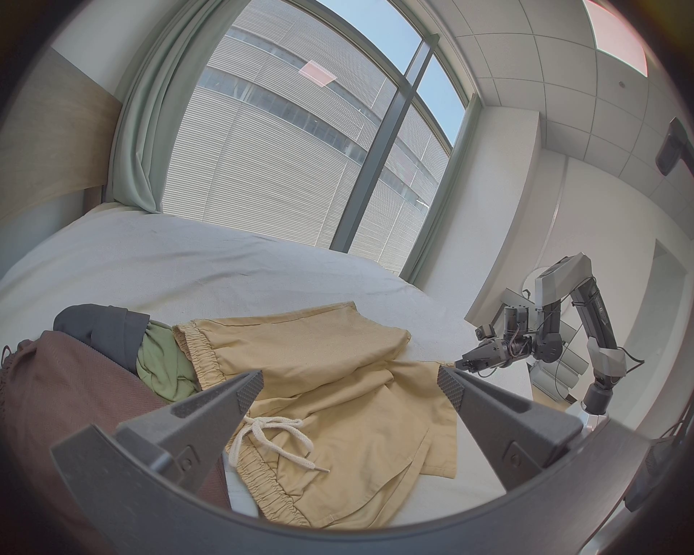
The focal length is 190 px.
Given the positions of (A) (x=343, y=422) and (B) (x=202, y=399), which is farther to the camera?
(A) (x=343, y=422)

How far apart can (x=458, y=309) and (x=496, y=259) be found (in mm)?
662

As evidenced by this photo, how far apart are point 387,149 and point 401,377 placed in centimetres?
158.3

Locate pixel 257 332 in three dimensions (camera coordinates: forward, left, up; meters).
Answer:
(0.311, 0.160, -0.100)

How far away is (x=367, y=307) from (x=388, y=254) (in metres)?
1.384

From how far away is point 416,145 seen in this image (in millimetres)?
1513

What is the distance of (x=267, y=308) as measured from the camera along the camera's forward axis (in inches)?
16.09

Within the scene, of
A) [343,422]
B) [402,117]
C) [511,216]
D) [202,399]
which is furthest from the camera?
[511,216]

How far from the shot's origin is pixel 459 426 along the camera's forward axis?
271 millimetres

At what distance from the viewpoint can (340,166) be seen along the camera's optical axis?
1.291 meters

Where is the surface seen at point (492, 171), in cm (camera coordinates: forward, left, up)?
(157.1, -161.9, 118.4)

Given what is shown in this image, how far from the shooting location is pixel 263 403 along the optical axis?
0.176 meters

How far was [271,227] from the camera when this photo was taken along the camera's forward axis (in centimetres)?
119.4

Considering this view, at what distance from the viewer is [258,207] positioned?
1.073 metres

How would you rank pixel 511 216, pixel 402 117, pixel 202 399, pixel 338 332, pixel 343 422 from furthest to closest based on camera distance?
pixel 511 216 > pixel 402 117 > pixel 338 332 > pixel 343 422 > pixel 202 399

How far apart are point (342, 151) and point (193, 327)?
1.460 meters

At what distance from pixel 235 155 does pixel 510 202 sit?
2.415m

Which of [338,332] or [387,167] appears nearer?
[338,332]

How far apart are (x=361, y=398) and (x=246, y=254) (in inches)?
24.82

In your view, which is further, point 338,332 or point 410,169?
point 410,169

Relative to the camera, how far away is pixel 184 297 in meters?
0.300

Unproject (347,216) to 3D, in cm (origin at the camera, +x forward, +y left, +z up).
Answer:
(150.3, -0.5, 50.3)

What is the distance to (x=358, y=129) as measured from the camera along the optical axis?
47.88 inches
